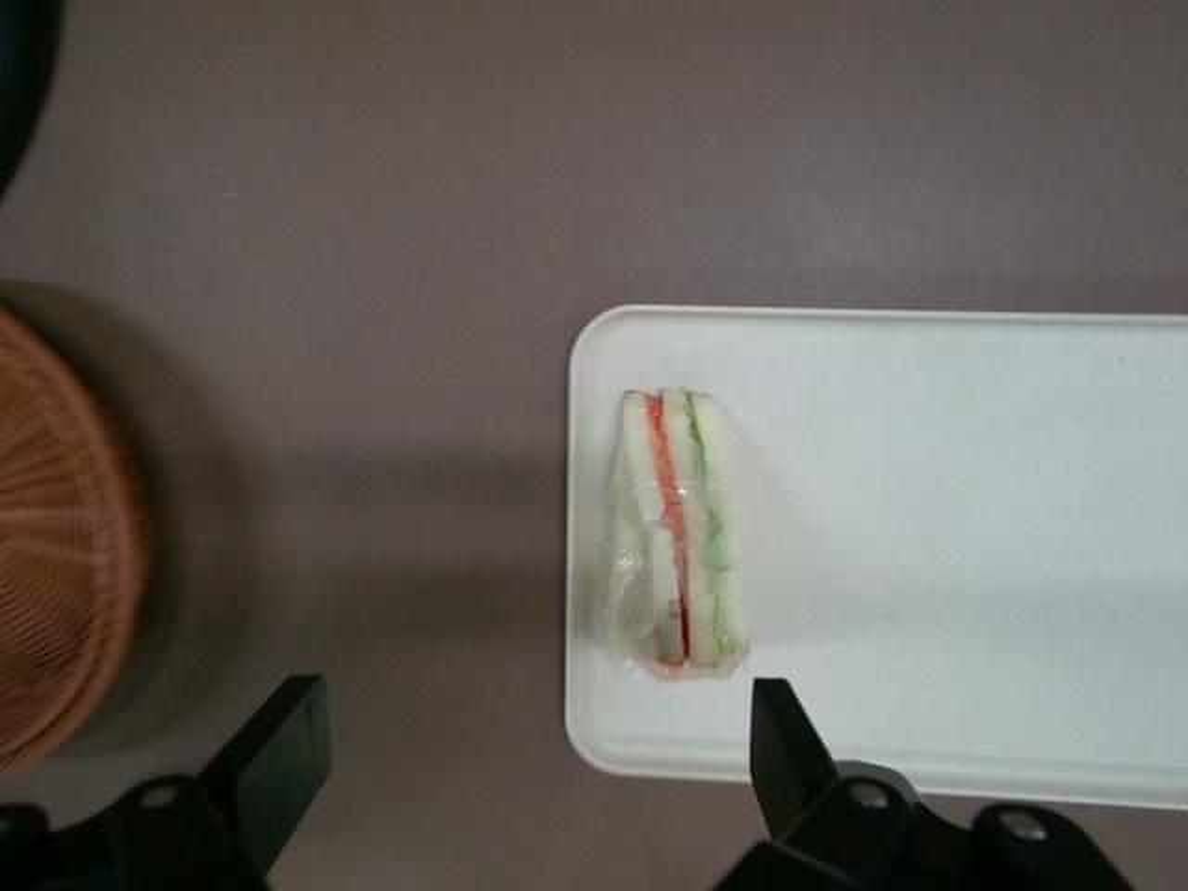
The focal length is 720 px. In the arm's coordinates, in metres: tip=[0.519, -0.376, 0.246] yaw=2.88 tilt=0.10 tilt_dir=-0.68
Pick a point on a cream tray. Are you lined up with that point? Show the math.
Cream tray: at (966, 539)
Spot straight below the gripper: (613, 498)
Error right in the picture ≈ 0.188 m
Error up in the picture ≈ -0.022 m
Picture right, in the arm's axes = (cos(yaw), sin(yaw)) = (cos(2.88), sin(2.88)) = (-0.966, 0.259)
Picture up, in the arm's axes = (-sin(yaw), cos(yaw)) = (-0.259, -0.966)
Move = error right × picture right + error up × picture up = 0.188 × (-0.966, 0.259) + (-0.022) × (-0.259, -0.966) = (-0.176, 0.070) m
Target = tip + move = (0.519, -0.376) + (-0.176, 0.070) = (0.343, -0.306) m
Length of the move = √((-0.176)² + 0.070²) = 0.189 m
Lined up (within 0.02 m)? 0.189 ≥ 0.02, so no
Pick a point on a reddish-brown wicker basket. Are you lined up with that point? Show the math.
Reddish-brown wicker basket: at (65, 539)
Spot straight below the gripper: (613, 498)
Error right in the picture ≈ -0.317 m
Error up in the picture ≈ -0.024 m
Picture right, in the arm's axes = (cos(yaw), sin(yaw)) = (cos(2.88), sin(2.88)) = (-0.966, 0.259)
Picture up, in the arm's axes = (-sin(yaw), cos(yaw)) = (-0.259, -0.966)
Move = error right × picture right + error up × picture up = -0.317 × (-0.966, 0.259) + (-0.024) × (-0.259, -0.966) = (0.312, -0.059) m
Target = tip + move = (0.519, -0.376) + (0.312, -0.059) = (0.831, -0.435) m
Length of the move = √(0.312² + (-0.059)²) = 0.318 m
Lined up (within 0.02 m)? 0.318 ≥ 0.02, so no
